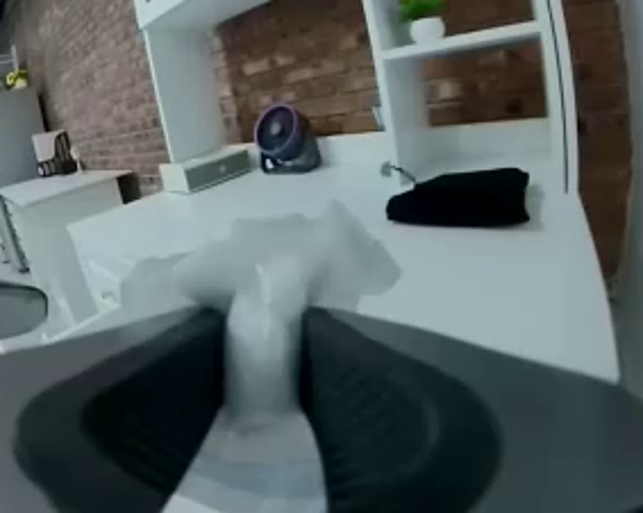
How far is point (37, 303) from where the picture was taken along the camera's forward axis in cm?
17.6

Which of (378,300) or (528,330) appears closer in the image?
(528,330)

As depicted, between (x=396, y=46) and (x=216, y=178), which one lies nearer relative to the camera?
(x=396, y=46)

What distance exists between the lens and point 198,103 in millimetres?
985

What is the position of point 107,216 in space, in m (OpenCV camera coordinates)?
(-0.552, -0.075, 0.798)

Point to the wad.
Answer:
(260, 284)

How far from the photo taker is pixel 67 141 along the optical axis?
203.6 cm

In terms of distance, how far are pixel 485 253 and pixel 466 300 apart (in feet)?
0.297

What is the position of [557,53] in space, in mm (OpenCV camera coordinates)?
(352, -256, 393)

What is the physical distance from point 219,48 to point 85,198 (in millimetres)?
1068

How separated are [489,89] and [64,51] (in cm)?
248.8

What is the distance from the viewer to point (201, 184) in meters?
0.891

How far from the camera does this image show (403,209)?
50.9cm

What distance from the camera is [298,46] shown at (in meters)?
0.883

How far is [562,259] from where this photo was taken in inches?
13.96

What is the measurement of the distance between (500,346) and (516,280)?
0.307 feet

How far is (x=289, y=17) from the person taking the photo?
84.4 cm

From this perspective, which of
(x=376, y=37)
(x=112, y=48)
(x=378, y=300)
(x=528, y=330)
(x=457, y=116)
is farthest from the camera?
(x=112, y=48)
